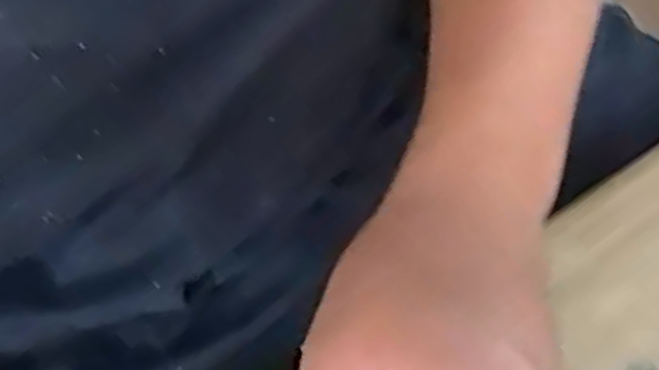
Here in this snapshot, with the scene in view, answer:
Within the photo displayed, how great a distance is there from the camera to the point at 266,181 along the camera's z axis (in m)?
0.32

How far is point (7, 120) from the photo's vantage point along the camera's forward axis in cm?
26.8

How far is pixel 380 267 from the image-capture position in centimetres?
23.5

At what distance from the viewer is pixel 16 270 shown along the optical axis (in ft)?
1.02

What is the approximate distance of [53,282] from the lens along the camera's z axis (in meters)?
0.32

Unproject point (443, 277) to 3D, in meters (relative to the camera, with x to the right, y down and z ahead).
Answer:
(0.032, 0.026, 0.223)

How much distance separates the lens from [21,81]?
0.849 feet

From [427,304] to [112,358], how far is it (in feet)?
0.67

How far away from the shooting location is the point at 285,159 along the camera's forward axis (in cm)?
31.7

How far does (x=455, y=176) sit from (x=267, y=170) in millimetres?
91

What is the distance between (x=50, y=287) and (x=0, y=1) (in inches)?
4.84

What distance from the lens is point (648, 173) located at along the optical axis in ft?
1.29

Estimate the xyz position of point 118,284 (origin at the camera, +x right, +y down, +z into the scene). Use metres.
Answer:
(-0.078, 0.038, 0.320)

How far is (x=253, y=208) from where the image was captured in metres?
0.32

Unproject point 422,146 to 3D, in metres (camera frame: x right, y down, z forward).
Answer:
(0.031, -0.013, 0.262)

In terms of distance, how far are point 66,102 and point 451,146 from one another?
0.12 meters
